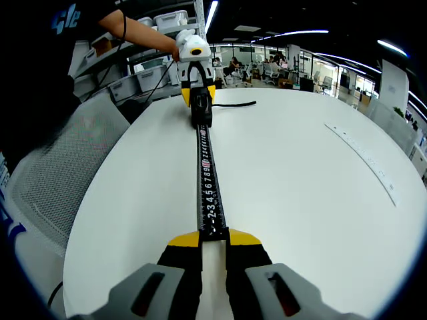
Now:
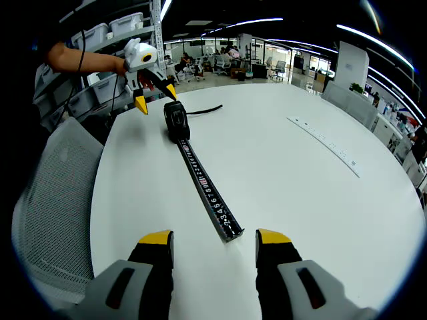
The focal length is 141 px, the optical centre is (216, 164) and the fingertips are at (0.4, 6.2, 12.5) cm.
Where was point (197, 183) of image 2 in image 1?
[199, 164]
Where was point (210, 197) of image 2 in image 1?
[206, 181]
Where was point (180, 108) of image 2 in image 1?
[205, 92]
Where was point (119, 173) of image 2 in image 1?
[134, 149]
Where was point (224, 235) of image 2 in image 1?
[201, 228]
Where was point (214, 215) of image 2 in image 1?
[200, 202]
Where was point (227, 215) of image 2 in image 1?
[217, 206]
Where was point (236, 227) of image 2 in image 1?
[221, 224]
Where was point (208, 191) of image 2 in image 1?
[207, 174]
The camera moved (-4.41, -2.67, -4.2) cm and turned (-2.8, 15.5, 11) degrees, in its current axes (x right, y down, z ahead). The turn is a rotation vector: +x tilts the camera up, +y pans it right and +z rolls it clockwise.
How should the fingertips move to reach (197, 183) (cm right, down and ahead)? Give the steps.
In image 1: (199, 164)
Lens distortion: small
With the camera's turn undone = (199, 164) rotated by (2.8, -15.5, -11) degrees = (158, 164)
Parallax in x = 158 − 197 = -39 px
Pixels from centre = 158 − 216 = -58 px
Depth = (focal length × move right − pixels from centre × move ahead) ÷ parallax = (141 × (-4.41) − (-58) × (-4.2)) ÷ (-39) = (-621.81 − 243.6) ÷ (-39) = -865.41 ÷ (-39) = 22.2 cm
Right of the camera = (x − centre x) × depth ÷ focal length = (197 − 216) × 22.2 ÷ 141 = -3.0 cm
Down from the camera = (y − centre y) × depth ÷ focal length = (183 − 164) × 22.2 ÷ 141 = 3.0 cm
Offset = (right, down, depth) − fingertips = (-3.0, 3.0, 22.2) − (0.4, 6.2, 12.5) = (-3.4, -3.2, 9.7) cm
Between the fingers? no
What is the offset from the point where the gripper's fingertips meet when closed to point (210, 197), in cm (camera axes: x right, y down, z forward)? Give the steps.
In image 1: (206, 181)
Lens distortion: small
With the camera's turn undone = (206, 181) rotated by (2.8, -15.5, -11) degrees = (169, 180)
Parallax in x = 169 − 210 = -41 px
Pixels from centre = 169 − 216 = -47 px
Depth = (focal length × move right − pixels from centre × move ahead) ÷ parallax = (141 × (-4.41) − (-47) × (-4.2)) ÷ (-41) = (-621.81 − 197.4) ÷ (-41) = -819.21 ÷ (-41) = 20.0 cm
Right of the camera = (x − centre x) × depth ÷ focal length = (210 − 216) × 20.0 ÷ 141 = -0.9 cm
Down from the camera = (y − centre y) × depth ÷ focal length = (197 − 164) × 20.0 ÷ 141 = 4.7 cm
Offset = (right, down, depth) − fingertips = (-0.9, 4.7, 20.0) − (0.4, 6.2, 12.5) = (-1.3, -1.5, 7.5) cm
Between the fingers? no
